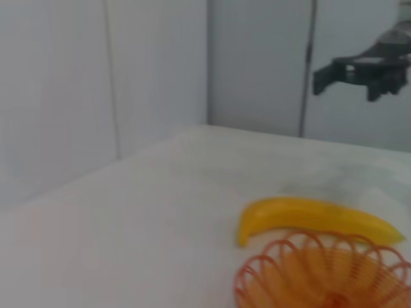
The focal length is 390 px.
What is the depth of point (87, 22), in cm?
60.9
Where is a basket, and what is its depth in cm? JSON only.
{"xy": [327, 272], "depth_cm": 36.8}
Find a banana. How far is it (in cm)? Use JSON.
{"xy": [315, 217], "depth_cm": 47.5}
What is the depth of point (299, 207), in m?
0.481
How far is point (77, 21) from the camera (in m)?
0.590
